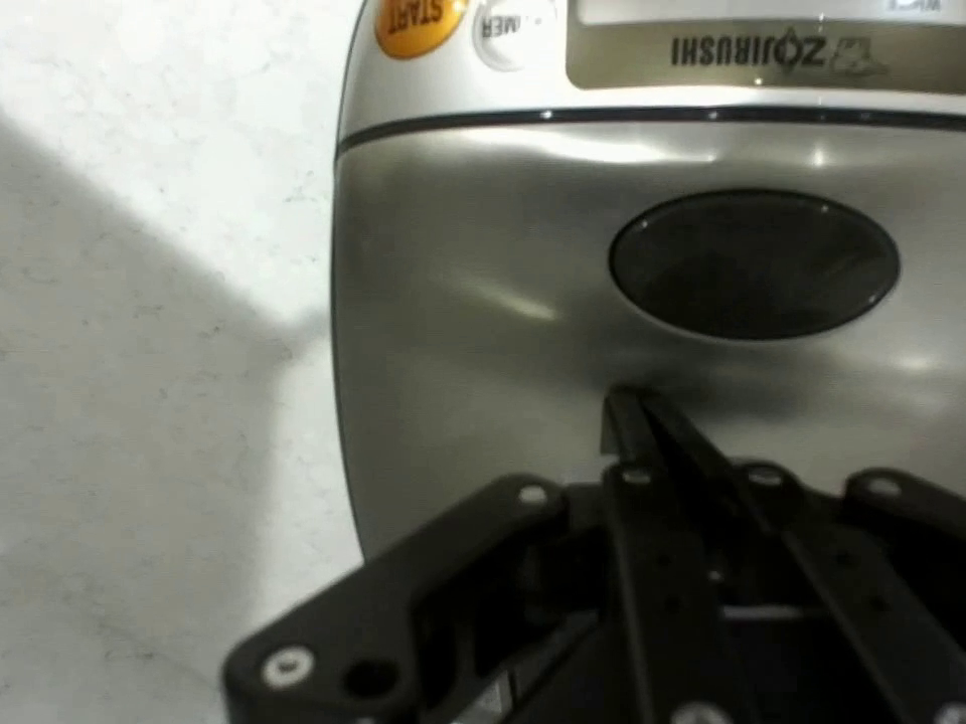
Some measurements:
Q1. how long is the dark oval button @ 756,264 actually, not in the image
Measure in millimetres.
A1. about 62 mm

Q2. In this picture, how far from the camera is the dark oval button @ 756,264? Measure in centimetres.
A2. about 16.3 cm

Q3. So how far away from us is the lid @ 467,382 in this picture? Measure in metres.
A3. about 0.194 m

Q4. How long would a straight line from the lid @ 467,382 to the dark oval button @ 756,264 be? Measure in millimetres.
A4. about 77 mm

